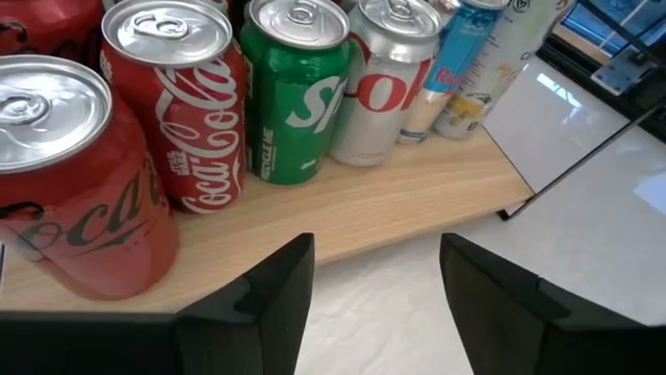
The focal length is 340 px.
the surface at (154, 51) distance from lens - 14.1 cm.
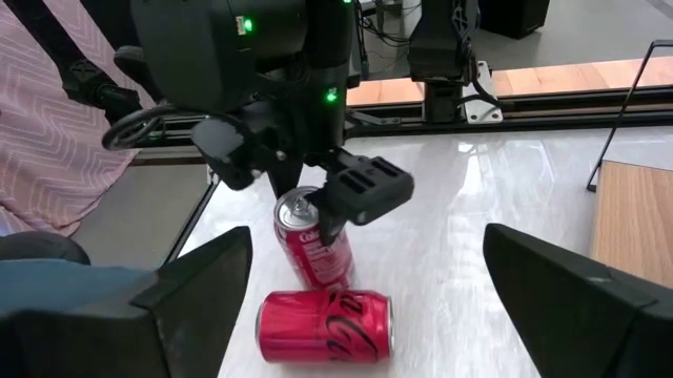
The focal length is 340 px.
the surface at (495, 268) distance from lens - 10.0 cm.
